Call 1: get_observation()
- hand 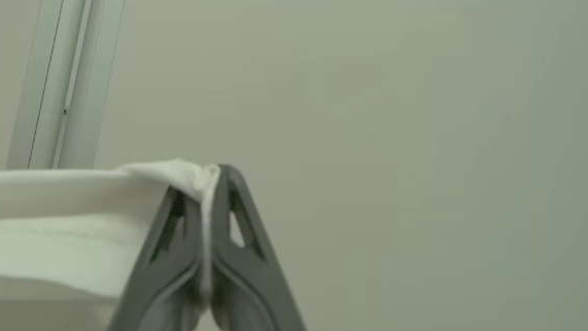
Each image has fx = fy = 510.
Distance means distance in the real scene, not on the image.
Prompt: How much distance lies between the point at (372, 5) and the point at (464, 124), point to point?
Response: ~0.087 metres

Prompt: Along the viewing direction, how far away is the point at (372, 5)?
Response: 0.311 metres.

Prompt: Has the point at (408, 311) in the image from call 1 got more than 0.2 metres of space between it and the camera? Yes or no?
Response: yes

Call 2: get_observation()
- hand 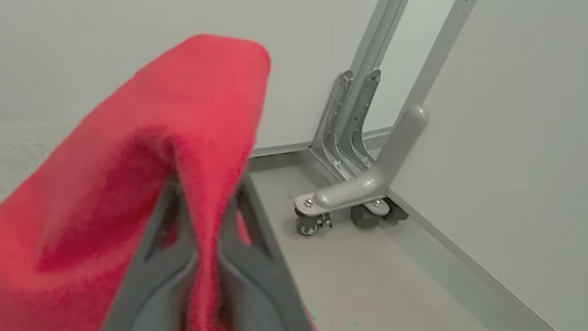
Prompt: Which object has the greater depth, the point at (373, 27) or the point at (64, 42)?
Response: The point at (373, 27) is the farther one.

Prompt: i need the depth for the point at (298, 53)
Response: About 0.785 metres from the camera.

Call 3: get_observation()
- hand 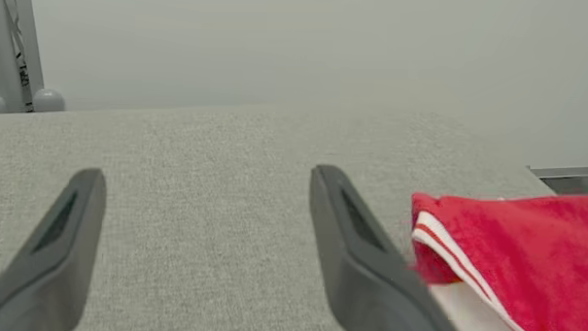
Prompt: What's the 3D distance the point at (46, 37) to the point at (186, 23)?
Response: Roughly 0.165 metres in a straight line.

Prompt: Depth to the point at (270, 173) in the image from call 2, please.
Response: Estimated at 0.958 metres.

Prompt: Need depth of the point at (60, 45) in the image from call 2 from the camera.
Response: 0.557 metres, roughly.

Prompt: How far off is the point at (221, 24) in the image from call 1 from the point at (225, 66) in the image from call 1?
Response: 0.026 metres

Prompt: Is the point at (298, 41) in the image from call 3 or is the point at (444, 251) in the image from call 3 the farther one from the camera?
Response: The point at (298, 41) in the image from call 3.

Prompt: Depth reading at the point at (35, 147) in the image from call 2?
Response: Somewhere near 0.344 metres.

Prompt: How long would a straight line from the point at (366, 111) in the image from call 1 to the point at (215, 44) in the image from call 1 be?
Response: Around 0.097 metres.

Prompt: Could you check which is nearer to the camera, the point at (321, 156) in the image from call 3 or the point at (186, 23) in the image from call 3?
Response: The point at (321, 156) in the image from call 3, by the look of it.

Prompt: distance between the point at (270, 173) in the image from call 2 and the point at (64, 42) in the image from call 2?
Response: 0.486 metres or so.

